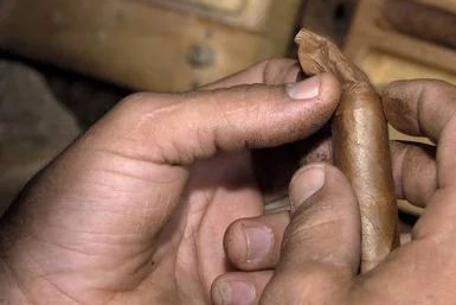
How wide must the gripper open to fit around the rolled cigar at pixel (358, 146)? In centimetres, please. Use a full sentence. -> The span of the rolled cigar at pixel (358, 146) from edge to edge is 1.9 centimetres.
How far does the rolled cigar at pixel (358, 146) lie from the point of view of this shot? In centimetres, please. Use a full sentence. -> In camera coordinates, the rolled cigar at pixel (358, 146) has a depth of 39.0 centimetres.
